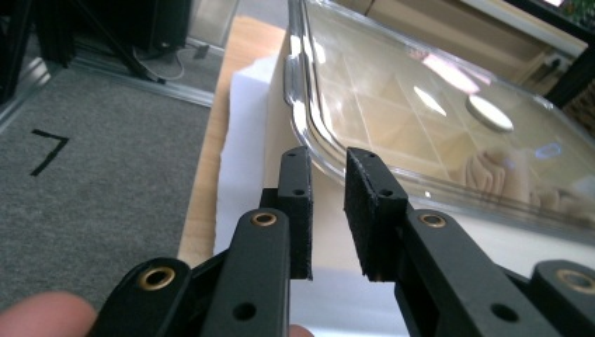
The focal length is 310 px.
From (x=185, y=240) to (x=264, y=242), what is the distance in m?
0.131

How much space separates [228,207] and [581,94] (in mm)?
427

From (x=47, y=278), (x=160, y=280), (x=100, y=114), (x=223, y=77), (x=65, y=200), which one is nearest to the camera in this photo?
(x=160, y=280)

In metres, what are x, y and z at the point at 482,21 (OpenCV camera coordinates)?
(0.921, -0.731, 1.505)

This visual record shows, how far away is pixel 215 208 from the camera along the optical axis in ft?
0.650

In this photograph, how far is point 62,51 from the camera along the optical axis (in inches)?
43.08

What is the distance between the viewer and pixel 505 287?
5.2cm

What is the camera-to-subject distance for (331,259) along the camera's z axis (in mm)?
165

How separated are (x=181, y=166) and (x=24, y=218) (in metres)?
0.418

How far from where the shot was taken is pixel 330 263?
168mm

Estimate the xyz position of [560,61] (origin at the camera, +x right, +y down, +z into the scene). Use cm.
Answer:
(135.6, -55.3, 155.7)

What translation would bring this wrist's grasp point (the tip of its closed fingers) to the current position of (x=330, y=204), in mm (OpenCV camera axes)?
(3, 12, 10)

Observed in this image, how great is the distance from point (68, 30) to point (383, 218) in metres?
1.425

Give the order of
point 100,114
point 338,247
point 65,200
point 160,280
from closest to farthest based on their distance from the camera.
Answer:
point 160,280, point 338,247, point 65,200, point 100,114

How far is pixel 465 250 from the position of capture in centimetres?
6.1

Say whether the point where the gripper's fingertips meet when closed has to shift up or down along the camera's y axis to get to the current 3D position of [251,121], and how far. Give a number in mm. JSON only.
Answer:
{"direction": "up", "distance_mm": 39}

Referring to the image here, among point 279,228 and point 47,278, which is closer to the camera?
point 279,228

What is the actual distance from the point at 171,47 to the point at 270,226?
5.015 ft

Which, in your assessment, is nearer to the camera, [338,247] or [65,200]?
[338,247]

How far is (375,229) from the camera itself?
7.7 cm

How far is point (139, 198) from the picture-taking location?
2.919 feet

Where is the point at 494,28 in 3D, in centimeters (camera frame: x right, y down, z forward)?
(100.2, -70.8, 153.2)

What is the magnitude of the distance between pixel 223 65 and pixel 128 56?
1081 mm

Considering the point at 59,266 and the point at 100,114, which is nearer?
the point at 59,266

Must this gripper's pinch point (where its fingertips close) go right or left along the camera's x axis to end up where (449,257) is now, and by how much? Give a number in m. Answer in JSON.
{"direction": "right", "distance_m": 0.020}

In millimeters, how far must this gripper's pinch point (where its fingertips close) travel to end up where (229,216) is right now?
86

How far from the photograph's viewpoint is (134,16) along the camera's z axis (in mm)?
1143
